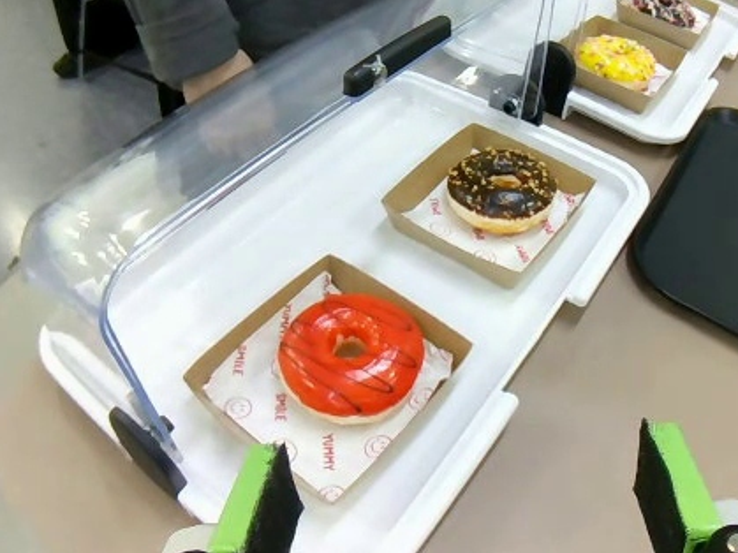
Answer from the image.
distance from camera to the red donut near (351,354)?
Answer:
0.416 meters.
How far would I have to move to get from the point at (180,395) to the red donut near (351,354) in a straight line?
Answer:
0.123 meters.
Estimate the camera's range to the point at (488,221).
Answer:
0.500 meters.
